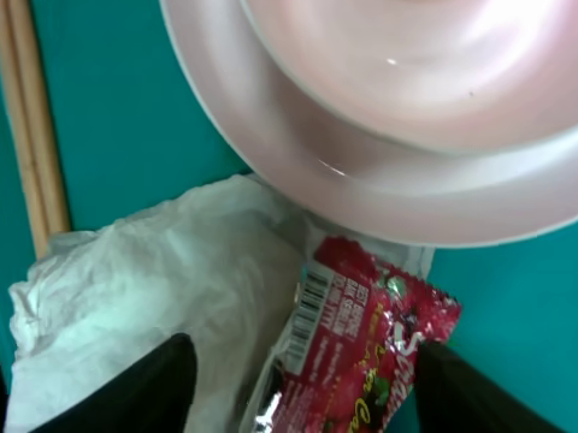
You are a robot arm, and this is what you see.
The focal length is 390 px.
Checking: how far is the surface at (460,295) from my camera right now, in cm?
Approximately 15.1 centimeters.
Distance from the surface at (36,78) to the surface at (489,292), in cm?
Approximately 19.2 centimeters.
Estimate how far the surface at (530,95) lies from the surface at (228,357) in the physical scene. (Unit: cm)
Approximately 13.2 centimeters.
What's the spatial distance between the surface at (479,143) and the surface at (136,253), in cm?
Approximately 11.7 centimeters.
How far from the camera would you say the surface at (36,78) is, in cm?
Approximately 15.0 centimeters.
